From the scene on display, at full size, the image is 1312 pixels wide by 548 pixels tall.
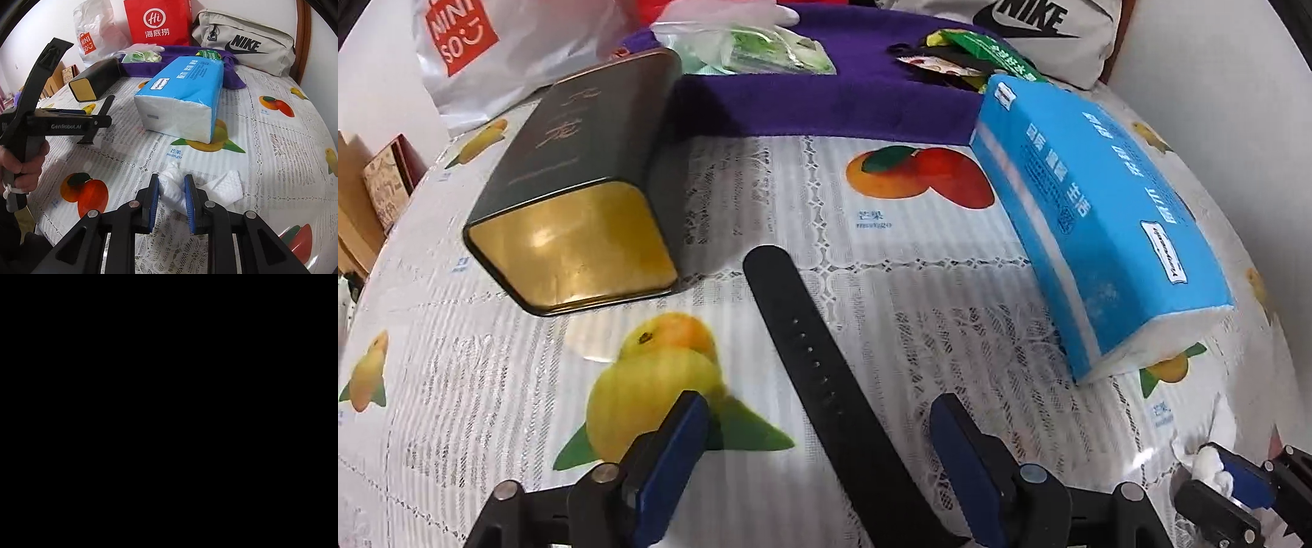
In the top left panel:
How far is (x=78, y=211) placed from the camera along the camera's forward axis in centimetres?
11.2

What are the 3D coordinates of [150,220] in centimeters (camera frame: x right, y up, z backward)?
(-1.0, -4.5, -6.4)

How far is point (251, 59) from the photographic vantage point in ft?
1.039

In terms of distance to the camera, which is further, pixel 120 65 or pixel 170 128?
pixel 120 65

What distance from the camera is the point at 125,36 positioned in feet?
1.440

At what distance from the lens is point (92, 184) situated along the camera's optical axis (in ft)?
0.441

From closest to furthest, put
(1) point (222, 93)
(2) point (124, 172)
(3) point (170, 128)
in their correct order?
1. (2) point (124, 172)
2. (3) point (170, 128)
3. (1) point (222, 93)

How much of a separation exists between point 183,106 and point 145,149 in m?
0.069

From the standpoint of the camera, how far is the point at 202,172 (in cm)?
13.3

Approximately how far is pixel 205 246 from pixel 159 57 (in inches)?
16.05

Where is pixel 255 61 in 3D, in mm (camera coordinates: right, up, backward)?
(267, 242, -316)

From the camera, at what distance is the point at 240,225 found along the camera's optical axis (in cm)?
5.6

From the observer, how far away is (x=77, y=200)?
12.1cm

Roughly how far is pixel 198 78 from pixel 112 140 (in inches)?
5.41

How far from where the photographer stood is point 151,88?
0.479ft

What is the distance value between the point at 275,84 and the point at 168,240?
407 millimetres

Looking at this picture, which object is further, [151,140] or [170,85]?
[151,140]

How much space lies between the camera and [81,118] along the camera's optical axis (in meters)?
0.128

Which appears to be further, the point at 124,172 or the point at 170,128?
the point at 170,128

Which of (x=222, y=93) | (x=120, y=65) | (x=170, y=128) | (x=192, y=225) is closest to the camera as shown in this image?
(x=192, y=225)

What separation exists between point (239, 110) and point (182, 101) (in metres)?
0.119

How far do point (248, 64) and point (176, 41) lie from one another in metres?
0.265

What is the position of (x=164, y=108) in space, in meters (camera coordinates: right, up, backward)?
(-0.005, 0.030, -0.143)
